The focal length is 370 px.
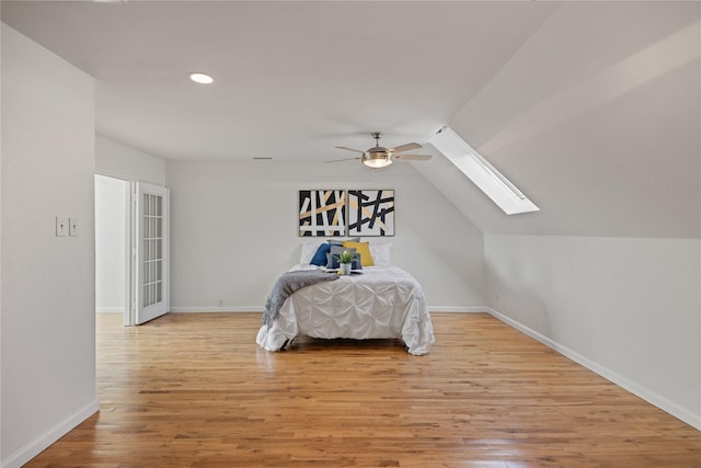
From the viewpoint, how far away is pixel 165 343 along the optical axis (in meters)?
4.10

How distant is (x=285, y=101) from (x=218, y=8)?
1300 mm

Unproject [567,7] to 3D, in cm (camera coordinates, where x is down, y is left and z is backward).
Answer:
(-105, -101, -172)

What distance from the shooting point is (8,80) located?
1.97m

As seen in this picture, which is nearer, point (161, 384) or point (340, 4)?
point (340, 4)

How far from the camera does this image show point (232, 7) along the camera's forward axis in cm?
182

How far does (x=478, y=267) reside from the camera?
5699 millimetres

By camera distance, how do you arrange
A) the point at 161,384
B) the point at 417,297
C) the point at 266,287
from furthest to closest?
the point at 266,287 → the point at 417,297 → the point at 161,384

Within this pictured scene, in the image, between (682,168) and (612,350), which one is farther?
(612,350)

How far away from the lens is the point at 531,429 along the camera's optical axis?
229 centimetres

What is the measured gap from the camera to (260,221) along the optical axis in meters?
5.75

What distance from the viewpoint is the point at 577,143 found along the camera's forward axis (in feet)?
8.00

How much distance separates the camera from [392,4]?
5.91 ft

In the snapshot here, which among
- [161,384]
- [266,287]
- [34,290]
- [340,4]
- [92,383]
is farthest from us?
[266,287]

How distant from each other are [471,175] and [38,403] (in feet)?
14.0

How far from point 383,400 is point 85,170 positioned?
8.51 feet

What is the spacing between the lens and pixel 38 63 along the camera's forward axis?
7.19 ft

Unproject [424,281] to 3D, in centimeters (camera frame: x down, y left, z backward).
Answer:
(72, -113, -570)

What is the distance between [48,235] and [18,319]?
1.63ft

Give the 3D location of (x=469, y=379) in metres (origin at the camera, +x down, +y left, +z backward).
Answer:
(1.19, -0.97, -3.06)

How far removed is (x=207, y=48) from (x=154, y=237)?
386 cm

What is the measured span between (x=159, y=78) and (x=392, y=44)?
1.70m
